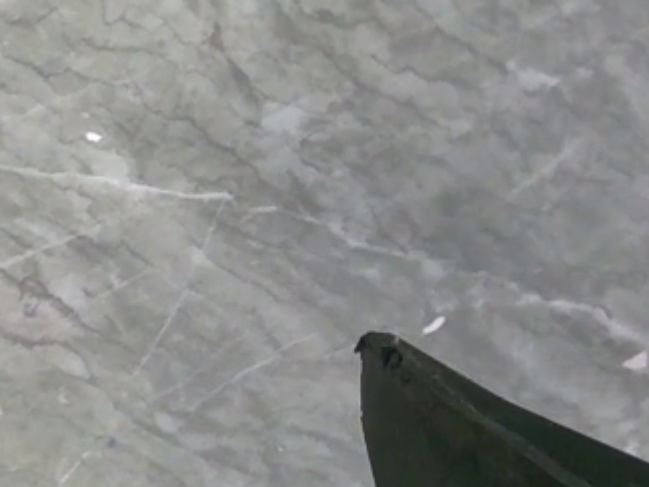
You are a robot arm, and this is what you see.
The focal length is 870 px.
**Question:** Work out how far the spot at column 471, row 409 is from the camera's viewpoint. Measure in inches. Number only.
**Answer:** 4.4

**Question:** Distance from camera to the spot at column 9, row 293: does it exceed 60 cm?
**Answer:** Nope.

